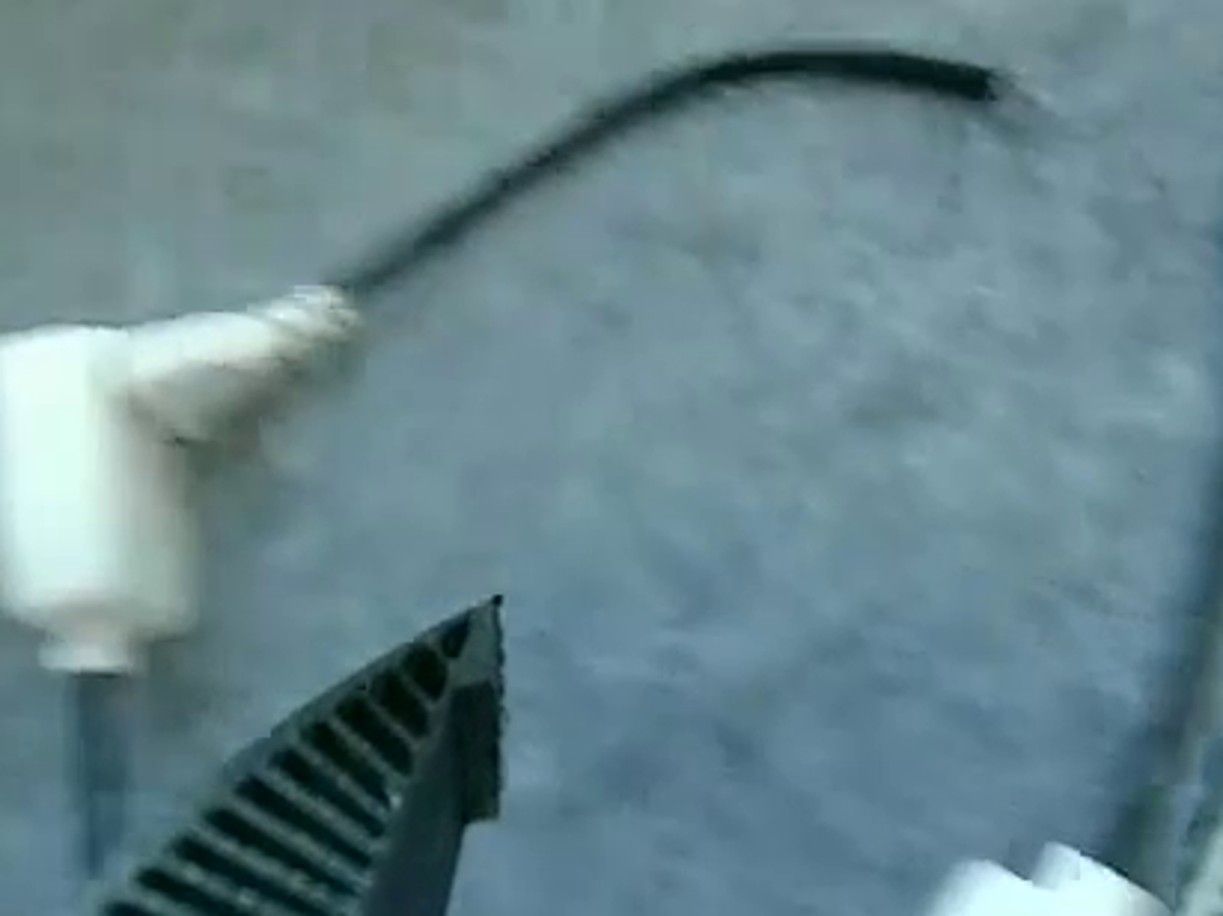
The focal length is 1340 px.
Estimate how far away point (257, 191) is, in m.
0.287
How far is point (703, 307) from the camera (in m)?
0.240
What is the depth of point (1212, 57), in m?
0.226
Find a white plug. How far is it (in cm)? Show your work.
Pixel: (84, 414)
Opposite edges: (153, 324), (196, 619)
Apparent span = √((196 - 153)² + (619 - 324)²) = 298 px
True span ≈ 5.5 cm
Depth = focal length × true span / apparent span = 1340 × 5.5 / 298 = 24.7 cm
